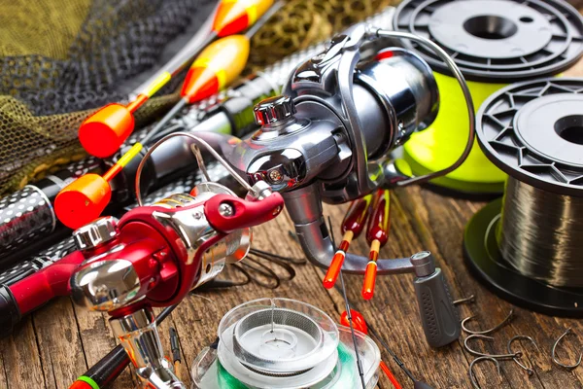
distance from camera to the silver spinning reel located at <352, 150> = 46.2 centimetres
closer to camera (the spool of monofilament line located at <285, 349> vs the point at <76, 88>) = the spool of monofilament line located at <285, 349>
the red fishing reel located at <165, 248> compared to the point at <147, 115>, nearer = the red fishing reel located at <165, 248>
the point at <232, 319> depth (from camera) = 44.5 centimetres
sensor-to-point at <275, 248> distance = 52.4 centimetres
